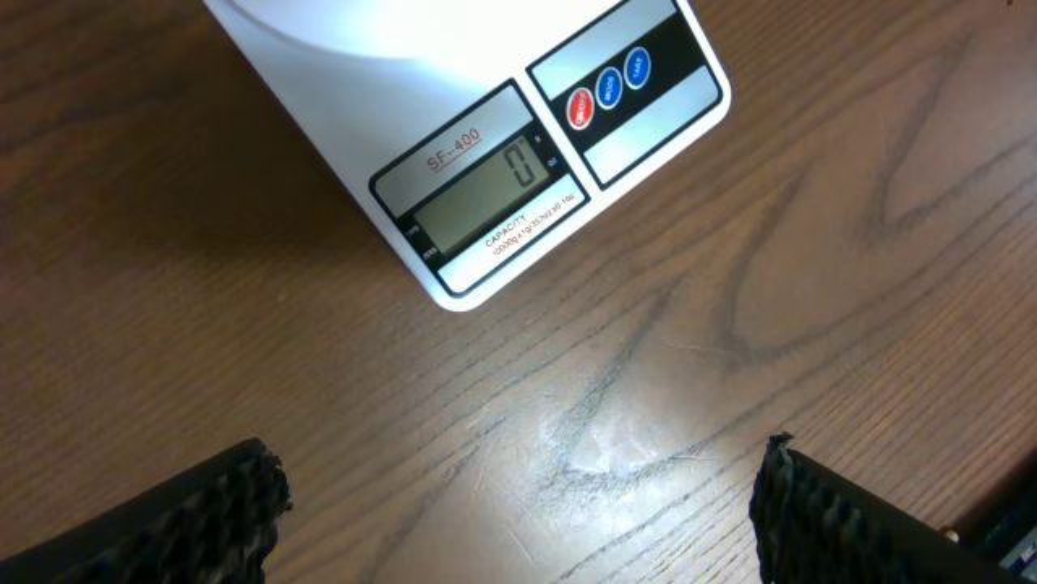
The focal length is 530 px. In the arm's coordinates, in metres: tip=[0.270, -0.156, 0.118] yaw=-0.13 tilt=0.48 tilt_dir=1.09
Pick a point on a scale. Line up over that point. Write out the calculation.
Scale: pixel (491, 112)
Spot straight below the gripper: (466, 370)
Gap right in the image ≈ 0.007 m
Gap up in the image ≈ 0.100 m
Image right, in the arm's axes = (cos(yaw), sin(yaw)) = (cos(-0.13), sin(-0.13)) = (0.992, -0.130)
Image up, in the arm's axes = (-sin(yaw), cos(yaw)) = (0.130, 0.992)
Move = gap right × image right + gap up × image up = 0.007 × (0.992, -0.130) + 0.100 × (0.130, 0.992) = (0.020, 0.098) m
Target = tip + move = (0.270, -0.156) + (0.020, 0.098) = (0.290, -0.058) m
Distance to move = √(0.020² + 0.098²) = 0.100 m
Already lined up (within 0.02 m)? 0.100 ≥ 0.02, so no
